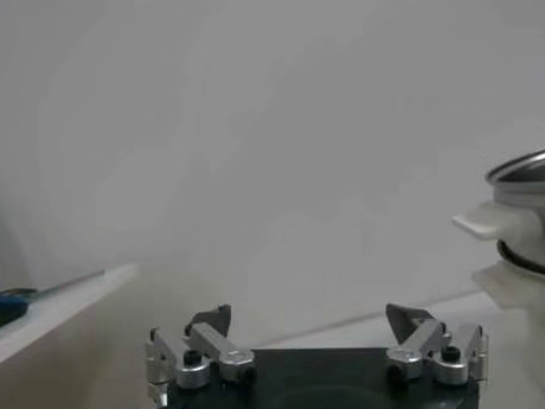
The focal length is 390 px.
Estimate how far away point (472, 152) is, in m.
0.61
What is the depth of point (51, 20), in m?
0.65
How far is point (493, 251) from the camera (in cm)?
63.1
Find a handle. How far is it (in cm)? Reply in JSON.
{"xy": [492, 222], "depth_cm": 30.9}
